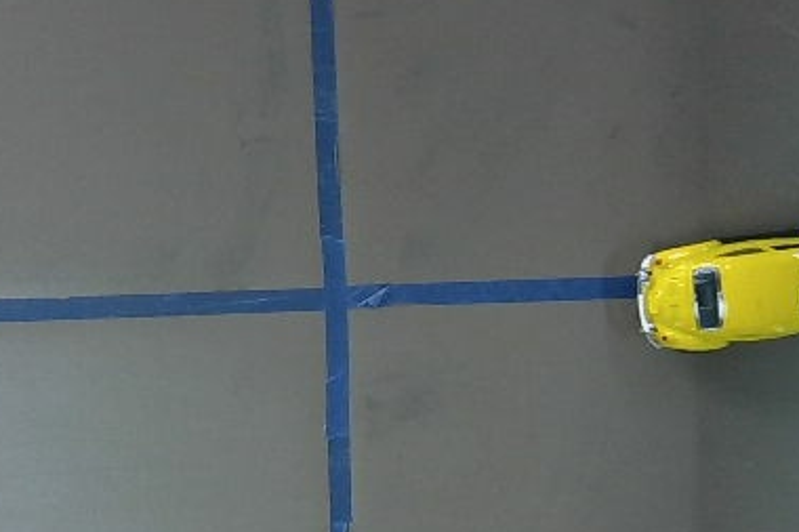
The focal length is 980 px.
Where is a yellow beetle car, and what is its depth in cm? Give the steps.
Location: (711, 295)
Endpoints: (758, 239), (770, 337)
Size in the image = √((770 − 758)² + (337 − 239)²) = 99 px
Real size ≈ 4.2 cm
Depth = focal length × real size / size in the image = 980 × 4.2 / 99 = 41.6 cm
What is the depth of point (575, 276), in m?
0.435
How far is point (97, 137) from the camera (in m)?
0.418
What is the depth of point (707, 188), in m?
0.433
